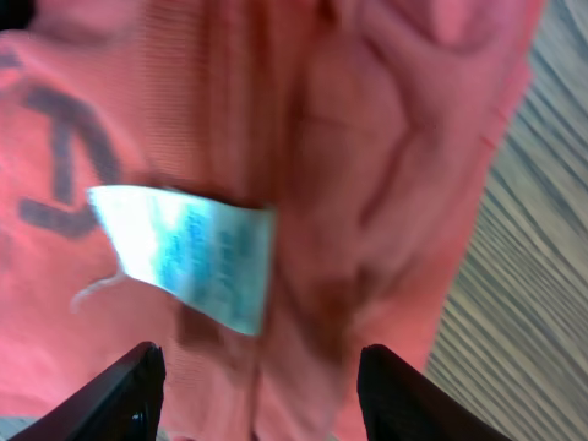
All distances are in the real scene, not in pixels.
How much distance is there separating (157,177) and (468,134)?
10.0 centimetres

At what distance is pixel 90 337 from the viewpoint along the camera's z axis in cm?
14.0

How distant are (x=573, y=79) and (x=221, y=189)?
0.382ft

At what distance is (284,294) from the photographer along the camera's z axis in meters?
0.140

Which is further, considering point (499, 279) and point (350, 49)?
point (499, 279)

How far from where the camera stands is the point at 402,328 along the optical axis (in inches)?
5.83

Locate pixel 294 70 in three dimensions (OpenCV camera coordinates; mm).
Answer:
(0, -47, 124)

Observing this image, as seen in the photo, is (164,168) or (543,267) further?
(543,267)

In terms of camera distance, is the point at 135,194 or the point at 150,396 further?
the point at 135,194

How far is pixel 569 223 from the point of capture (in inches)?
5.73

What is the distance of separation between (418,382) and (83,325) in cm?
11.9

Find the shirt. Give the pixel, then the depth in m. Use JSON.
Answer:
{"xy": [361, 161], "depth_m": 0.131}

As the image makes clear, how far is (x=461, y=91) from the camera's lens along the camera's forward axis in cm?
12.3

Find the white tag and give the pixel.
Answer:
[188, 256]

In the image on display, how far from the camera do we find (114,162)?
0.127m

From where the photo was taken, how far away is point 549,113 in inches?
5.29

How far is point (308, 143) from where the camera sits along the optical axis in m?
0.130

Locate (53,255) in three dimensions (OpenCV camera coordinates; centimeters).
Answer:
(-8.5, 1.2, 13.3)

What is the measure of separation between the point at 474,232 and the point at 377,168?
0.148ft
